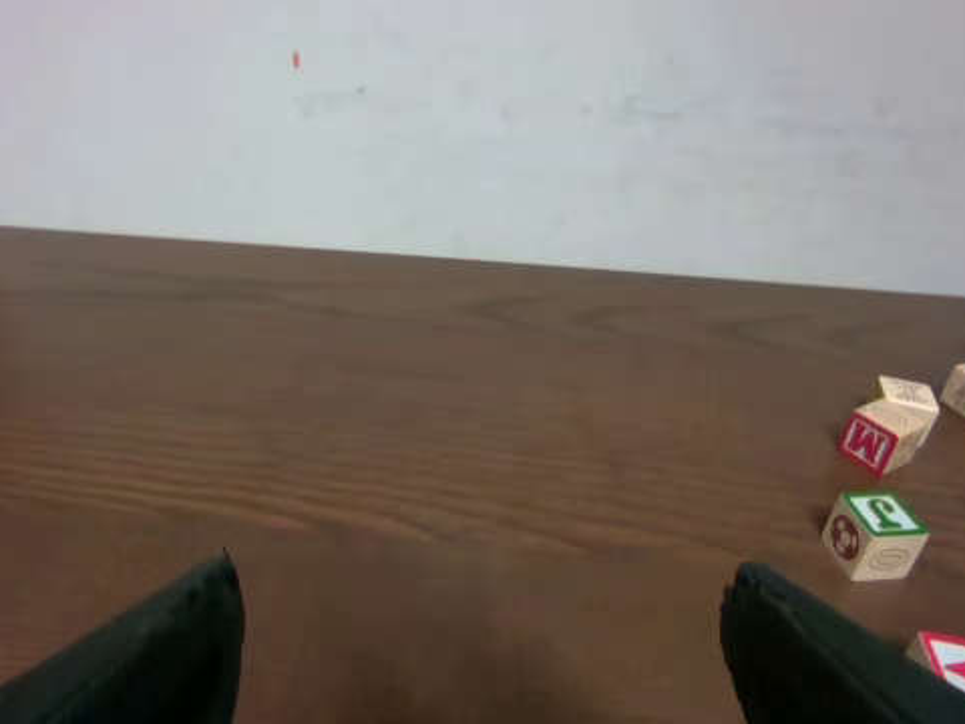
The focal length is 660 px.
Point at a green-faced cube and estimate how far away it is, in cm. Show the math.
Location: (877, 535)
Edge pixels: (875, 493), (875, 580)
Apparent span = 580 - 493 = 87 px
Real span ~ 4.0 cm
Depth = focal length * real span / apparent span = 660 * 4.0 / 87 = 30.3 cm
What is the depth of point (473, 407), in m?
0.41
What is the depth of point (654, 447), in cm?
38.9
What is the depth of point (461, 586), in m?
0.29
